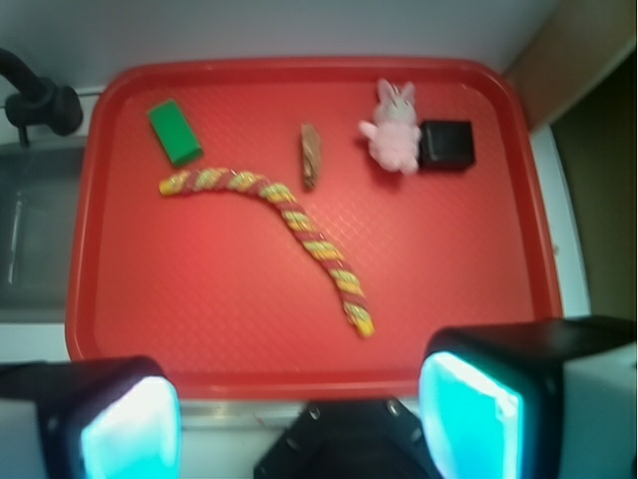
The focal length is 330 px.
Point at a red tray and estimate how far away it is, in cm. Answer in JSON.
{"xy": [200, 283], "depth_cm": 27.5}
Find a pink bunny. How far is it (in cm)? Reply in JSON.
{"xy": [395, 135], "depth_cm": 27.4}
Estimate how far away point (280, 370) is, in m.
0.262
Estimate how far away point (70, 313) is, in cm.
25.6
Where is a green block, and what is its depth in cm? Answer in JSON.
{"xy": [180, 144], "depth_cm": 28.8}
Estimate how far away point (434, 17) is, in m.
0.273
